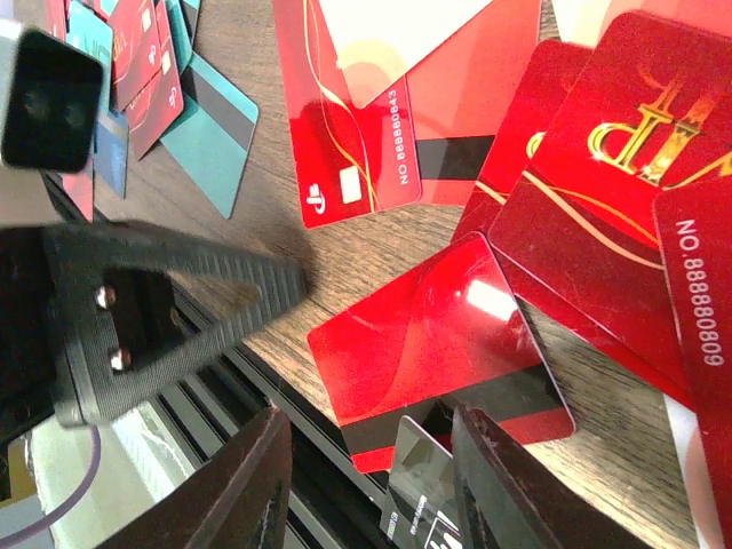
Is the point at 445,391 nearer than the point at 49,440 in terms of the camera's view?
Yes

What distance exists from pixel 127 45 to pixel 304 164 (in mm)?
174

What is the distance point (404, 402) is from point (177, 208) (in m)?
0.169

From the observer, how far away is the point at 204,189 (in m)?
0.215

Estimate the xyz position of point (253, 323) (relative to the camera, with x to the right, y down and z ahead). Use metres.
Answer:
(-0.038, 0.017, 0.152)

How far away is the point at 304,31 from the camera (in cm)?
15.1

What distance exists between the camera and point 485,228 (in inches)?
4.39

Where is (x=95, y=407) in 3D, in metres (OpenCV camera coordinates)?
(-0.086, 0.043, 0.142)

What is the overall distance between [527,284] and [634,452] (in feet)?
0.137

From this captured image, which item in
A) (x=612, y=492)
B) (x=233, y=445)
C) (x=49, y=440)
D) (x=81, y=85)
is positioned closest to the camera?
(x=233, y=445)

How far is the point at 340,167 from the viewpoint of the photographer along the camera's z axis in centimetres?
14.6

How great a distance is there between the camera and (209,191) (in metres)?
0.212

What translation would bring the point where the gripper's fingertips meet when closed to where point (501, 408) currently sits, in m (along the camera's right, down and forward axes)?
(0.034, 0.000, 0.019)

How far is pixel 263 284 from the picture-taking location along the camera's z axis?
151mm

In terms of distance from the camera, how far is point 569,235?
0.097 meters

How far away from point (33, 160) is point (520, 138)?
14.8cm

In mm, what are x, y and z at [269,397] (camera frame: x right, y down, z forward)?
(-45, 58, 212)

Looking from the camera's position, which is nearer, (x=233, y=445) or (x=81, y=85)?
(x=233, y=445)

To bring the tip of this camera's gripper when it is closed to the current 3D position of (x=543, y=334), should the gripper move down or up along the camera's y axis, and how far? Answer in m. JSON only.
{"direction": "up", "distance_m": 0.020}

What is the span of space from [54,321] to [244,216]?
82mm

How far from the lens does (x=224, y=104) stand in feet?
0.634

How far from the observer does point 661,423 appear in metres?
0.090

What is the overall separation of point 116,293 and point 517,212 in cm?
12.5

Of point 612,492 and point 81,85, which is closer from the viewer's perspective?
point 612,492

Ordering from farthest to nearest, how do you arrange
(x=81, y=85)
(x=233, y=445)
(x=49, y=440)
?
(x=49, y=440) > (x=81, y=85) > (x=233, y=445)

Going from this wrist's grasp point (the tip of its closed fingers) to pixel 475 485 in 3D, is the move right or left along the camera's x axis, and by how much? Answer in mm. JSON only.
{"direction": "right", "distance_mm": 19}

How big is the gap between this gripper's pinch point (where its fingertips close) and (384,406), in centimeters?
5.1
